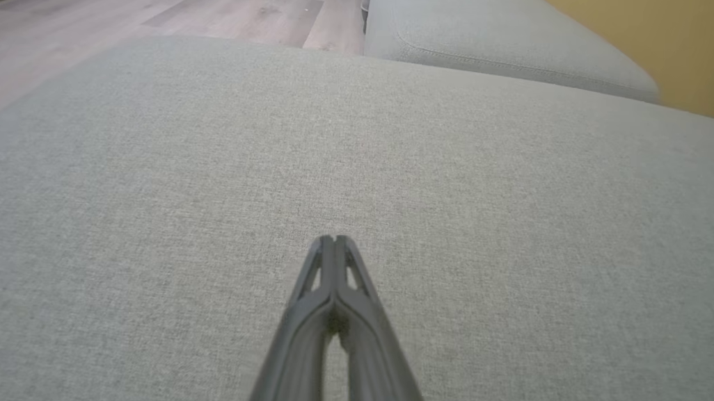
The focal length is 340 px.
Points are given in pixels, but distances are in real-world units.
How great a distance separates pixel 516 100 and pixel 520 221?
19.2 cm

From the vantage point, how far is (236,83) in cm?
31.5

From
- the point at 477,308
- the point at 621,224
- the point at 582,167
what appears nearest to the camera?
the point at 477,308

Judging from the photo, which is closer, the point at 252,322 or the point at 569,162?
the point at 252,322

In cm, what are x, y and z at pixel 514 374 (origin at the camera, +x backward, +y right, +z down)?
(-15.9, 7.4, 8.2)

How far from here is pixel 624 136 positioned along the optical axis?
1.096ft

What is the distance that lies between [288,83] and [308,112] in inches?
2.47

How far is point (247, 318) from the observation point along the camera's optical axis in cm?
15.6

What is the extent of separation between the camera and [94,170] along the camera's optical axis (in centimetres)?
20.6

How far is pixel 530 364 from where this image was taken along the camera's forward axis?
0.534 ft

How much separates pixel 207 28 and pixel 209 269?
1.684 meters

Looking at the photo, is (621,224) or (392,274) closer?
(392,274)

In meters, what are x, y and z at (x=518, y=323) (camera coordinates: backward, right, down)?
(-0.175, 0.082, 0.063)

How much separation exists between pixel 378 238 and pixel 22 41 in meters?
1.724

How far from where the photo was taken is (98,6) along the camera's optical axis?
1.549 m

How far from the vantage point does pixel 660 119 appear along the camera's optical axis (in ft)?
1.292

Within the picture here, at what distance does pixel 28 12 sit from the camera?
1396mm

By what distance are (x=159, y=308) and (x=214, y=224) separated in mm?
54

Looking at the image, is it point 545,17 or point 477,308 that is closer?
point 477,308

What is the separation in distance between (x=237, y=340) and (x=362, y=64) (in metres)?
0.338

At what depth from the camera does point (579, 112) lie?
0.366 meters

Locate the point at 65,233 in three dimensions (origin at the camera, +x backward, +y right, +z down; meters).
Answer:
(-0.171, -0.160, 0.018)

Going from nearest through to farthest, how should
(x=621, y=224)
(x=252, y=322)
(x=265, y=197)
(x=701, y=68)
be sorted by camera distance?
(x=252, y=322) < (x=265, y=197) < (x=621, y=224) < (x=701, y=68)
